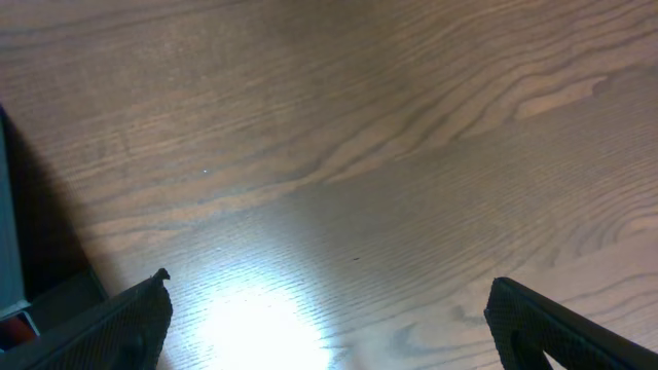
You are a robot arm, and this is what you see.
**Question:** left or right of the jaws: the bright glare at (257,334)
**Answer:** left

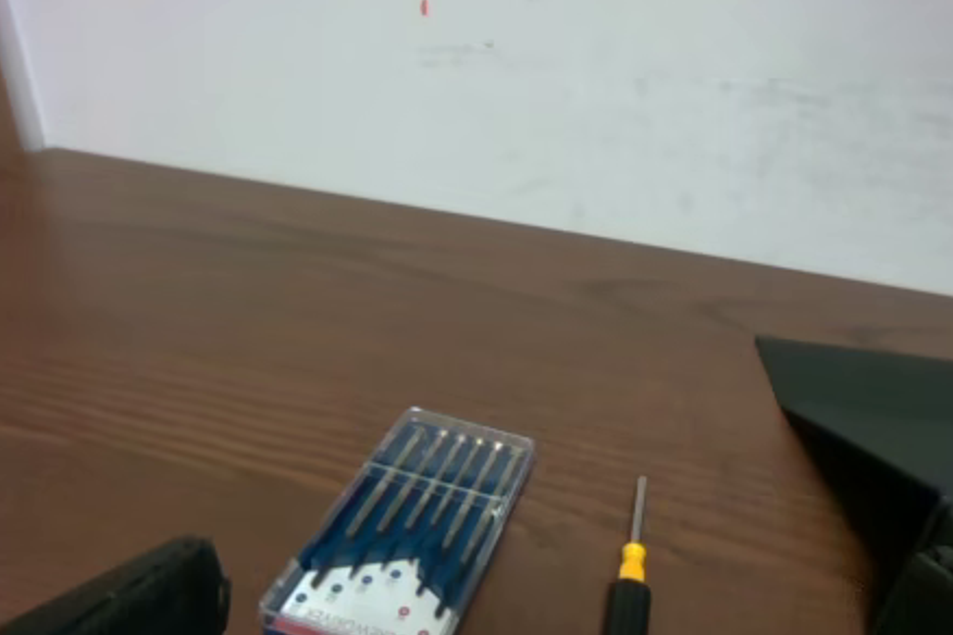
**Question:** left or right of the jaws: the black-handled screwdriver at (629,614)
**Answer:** right

